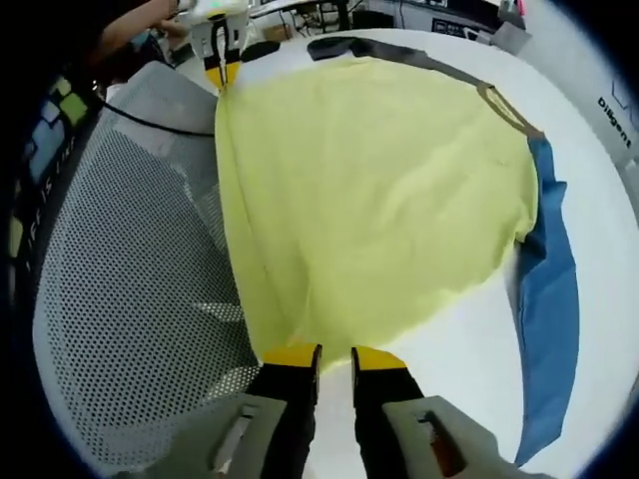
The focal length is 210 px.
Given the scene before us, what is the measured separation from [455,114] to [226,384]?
1.157 ft

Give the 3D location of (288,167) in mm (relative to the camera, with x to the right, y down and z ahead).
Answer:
(-39, -75, 179)

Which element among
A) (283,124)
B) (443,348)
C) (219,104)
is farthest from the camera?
(219,104)

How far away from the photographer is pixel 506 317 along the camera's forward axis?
0.120 metres

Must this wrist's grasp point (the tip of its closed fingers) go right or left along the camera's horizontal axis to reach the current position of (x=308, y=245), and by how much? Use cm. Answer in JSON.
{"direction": "left", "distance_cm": 2.9}

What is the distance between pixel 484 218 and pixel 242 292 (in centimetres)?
20.7

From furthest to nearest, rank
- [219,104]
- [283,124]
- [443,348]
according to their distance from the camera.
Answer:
1. [219,104]
2. [283,124]
3. [443,348]

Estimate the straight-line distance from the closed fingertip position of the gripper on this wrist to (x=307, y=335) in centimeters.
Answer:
2.9

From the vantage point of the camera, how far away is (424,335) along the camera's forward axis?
127mm

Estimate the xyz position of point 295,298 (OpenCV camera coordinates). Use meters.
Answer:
(-0.026, 0.034, 0.144)

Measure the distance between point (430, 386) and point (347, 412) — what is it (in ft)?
0.202

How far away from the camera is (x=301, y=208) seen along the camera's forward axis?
0.164 m

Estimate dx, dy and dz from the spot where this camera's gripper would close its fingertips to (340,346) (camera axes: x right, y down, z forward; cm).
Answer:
(-0.5, 0.9, 0.2)

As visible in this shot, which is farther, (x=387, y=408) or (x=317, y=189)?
(x=317, y=189)

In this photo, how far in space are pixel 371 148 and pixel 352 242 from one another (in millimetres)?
93

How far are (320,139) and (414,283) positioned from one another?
0.155 meters

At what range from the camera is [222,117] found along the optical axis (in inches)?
8.67

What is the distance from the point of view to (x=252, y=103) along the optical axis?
227mm

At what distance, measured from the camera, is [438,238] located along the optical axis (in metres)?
0.144

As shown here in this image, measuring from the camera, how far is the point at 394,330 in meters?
0.128

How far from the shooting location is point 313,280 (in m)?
0.146

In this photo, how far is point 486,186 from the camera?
15.1 cm

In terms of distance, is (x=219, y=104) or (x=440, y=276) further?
(x=219, y=104)

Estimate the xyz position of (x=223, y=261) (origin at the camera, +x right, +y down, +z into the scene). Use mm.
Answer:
(-95, 11, 168)

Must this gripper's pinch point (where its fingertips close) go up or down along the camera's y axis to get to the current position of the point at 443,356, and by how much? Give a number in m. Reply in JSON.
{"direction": "down", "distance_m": 0.021}

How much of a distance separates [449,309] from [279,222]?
0.477ft

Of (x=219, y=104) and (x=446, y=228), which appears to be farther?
(x=219, y=104)
